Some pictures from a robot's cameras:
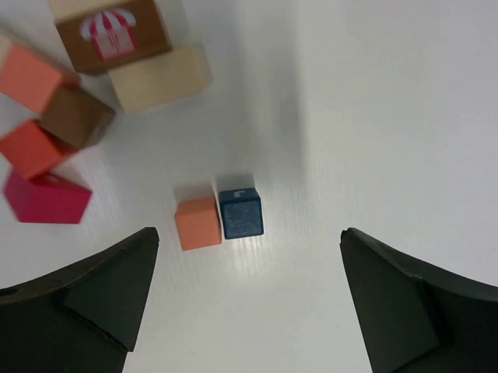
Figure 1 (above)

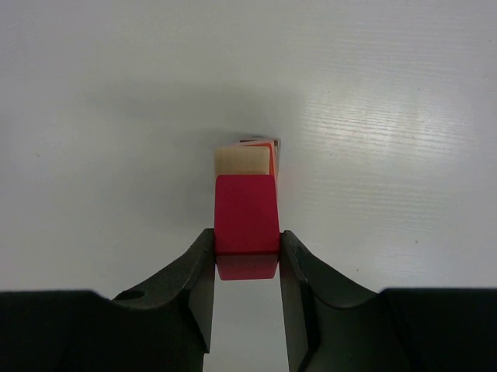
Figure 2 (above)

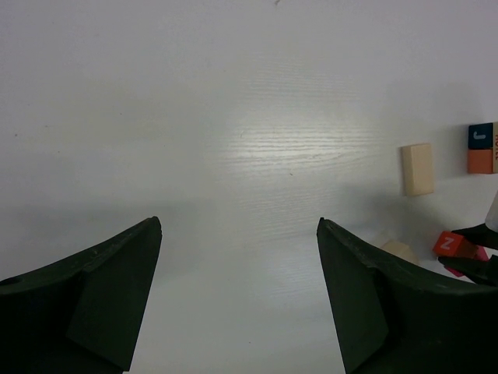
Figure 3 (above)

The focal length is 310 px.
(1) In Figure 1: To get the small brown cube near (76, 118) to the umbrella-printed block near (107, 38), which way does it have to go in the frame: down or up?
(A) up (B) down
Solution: A
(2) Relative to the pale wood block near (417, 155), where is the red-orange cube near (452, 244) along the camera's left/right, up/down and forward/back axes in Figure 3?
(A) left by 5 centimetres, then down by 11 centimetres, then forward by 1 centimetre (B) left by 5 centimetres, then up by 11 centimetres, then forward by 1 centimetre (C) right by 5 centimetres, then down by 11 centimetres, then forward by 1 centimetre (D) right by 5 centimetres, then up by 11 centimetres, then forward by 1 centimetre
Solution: C
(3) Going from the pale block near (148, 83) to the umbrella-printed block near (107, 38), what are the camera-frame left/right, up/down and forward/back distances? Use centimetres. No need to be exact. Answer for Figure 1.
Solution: Left by 2 centimetres, then up by 2 centimetres, then back by 2 centimetres.
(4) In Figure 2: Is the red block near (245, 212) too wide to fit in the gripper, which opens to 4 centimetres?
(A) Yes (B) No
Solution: B
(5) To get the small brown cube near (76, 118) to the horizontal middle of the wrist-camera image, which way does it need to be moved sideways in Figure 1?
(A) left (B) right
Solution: B
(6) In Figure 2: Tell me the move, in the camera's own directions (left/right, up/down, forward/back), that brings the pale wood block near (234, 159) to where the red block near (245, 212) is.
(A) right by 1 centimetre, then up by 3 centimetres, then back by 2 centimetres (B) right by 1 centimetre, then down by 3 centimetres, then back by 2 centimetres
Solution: B
